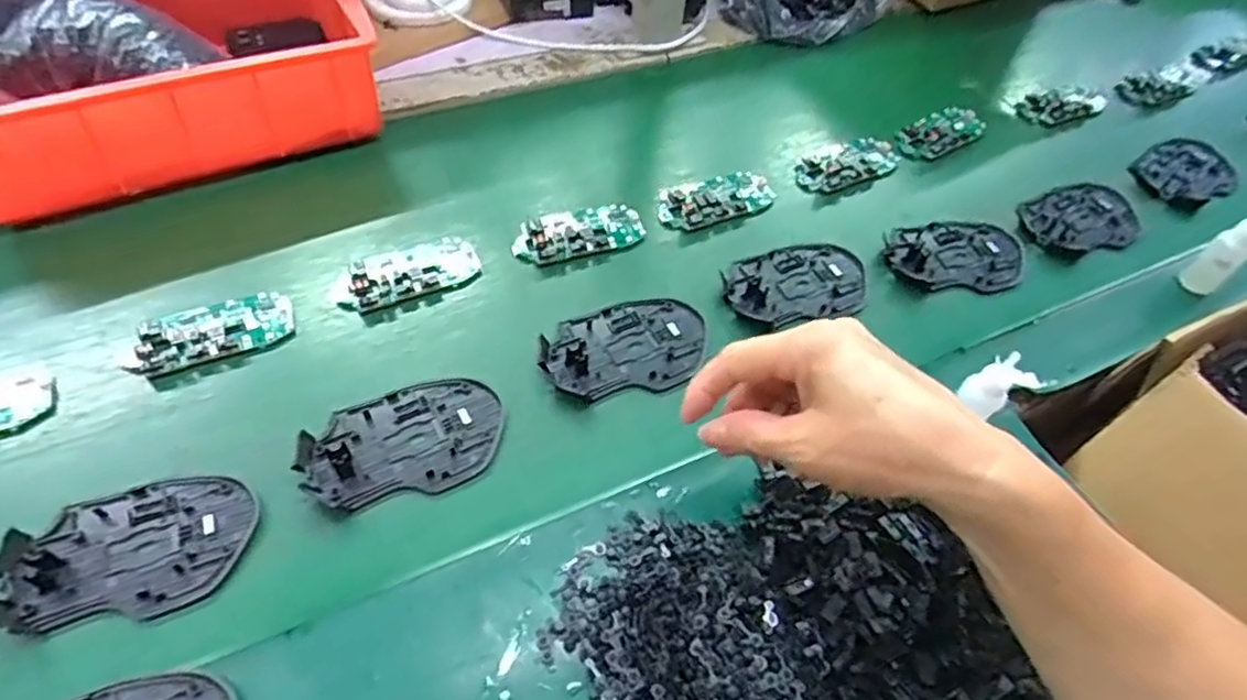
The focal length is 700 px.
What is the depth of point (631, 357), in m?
0.461
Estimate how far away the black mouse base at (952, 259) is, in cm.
54.7
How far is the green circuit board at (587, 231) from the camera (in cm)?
53.5
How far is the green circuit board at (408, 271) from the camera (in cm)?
49.6
